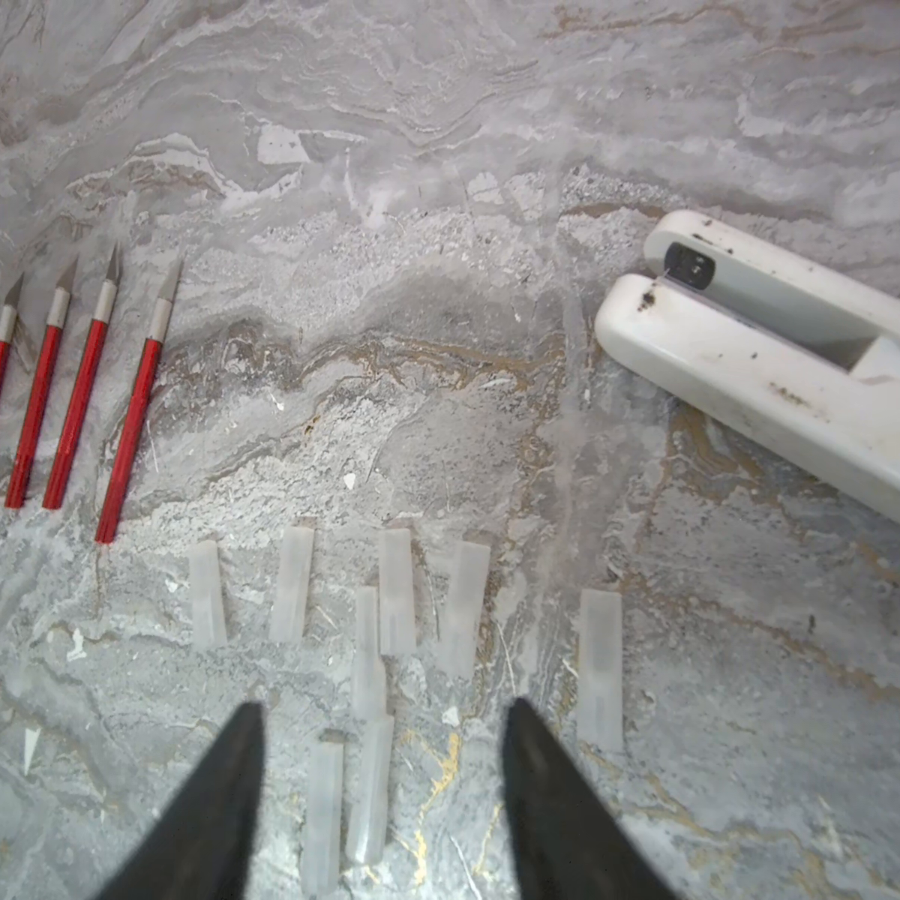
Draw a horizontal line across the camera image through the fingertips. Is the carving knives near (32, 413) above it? Yes.
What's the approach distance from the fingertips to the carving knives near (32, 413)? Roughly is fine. 0.20 meters more.
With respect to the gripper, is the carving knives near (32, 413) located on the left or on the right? Looks like left.
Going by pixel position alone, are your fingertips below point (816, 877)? No.
